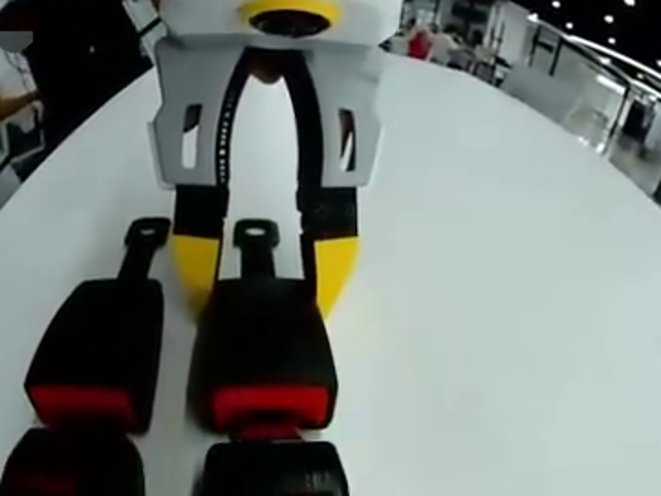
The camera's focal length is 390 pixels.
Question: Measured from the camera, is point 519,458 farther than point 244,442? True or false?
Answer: true

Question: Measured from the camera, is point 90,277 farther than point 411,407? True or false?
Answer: true

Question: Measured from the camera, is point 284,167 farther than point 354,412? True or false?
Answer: true

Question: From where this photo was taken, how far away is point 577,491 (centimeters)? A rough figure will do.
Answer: 14cm

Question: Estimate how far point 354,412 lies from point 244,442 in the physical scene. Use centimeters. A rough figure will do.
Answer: 6cm

